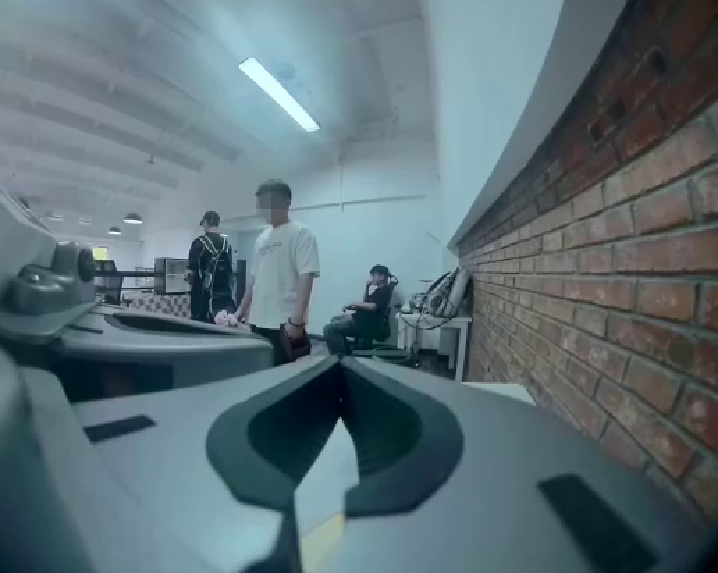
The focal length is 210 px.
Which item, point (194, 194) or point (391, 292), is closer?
point (391, 292)

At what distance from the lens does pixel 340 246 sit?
10.040 feet

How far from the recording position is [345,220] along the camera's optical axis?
302.0 centimetres

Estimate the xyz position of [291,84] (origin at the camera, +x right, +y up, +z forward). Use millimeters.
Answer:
(-733, 2201, 1610)

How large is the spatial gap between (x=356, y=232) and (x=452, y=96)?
7.349 ft

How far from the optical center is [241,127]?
92.21 inches

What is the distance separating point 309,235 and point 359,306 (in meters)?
1.421

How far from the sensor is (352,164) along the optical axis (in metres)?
2.914

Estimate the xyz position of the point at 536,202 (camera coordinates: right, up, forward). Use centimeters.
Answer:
(56.5, 24.6, 51.9)

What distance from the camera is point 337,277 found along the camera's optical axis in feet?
10.134

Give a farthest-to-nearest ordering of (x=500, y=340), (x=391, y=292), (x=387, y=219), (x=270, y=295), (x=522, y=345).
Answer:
(x=387, y=219) > (x=391, y=292) > (x=270, y=295) > (x=500, y=340) > (x=522, y=345)

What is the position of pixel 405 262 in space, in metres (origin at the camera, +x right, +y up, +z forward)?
(0.628, 0.320, 2.777)

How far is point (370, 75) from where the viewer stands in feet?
5.183

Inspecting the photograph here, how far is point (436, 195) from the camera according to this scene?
8.559 ft

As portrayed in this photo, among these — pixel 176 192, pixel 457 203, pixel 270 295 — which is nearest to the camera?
pixel 270 295

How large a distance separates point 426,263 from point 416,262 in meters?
0.129

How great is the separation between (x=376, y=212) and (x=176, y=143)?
12.258 feet

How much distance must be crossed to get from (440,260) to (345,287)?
136.4 cm

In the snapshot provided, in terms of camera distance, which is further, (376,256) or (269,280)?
(376,256)

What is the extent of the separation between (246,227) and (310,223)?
59.48 inches

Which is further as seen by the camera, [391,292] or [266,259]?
[391,292]

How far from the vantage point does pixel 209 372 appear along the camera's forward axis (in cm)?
8.4

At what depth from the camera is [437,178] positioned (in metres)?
2.585
